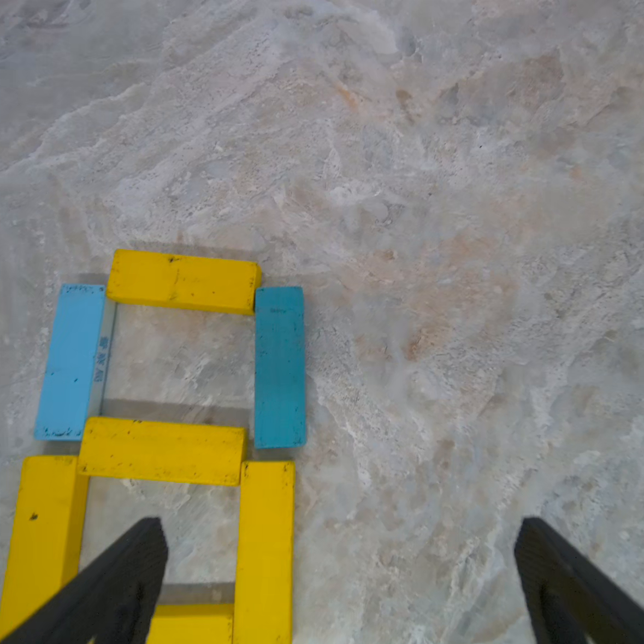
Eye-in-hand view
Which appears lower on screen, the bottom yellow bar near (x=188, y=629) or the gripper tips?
the bottom yellow bar near (x=188, y=629)
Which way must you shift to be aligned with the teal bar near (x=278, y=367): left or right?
left
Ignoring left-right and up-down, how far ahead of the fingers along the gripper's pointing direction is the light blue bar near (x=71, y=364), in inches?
approximately 4.8 inches
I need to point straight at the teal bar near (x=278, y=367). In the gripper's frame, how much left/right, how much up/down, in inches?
left 1.6 inches / down 1.2 inches
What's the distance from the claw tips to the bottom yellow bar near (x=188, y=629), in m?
approximately 0.159 metres
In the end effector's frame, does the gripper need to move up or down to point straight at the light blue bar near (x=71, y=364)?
down
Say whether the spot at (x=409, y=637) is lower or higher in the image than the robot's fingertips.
lower
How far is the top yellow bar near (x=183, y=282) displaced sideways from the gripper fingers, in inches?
left 4.1 inches
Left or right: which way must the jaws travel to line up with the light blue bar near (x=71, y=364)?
left
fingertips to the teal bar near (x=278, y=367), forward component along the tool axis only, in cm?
approximately 12.5 centimetres
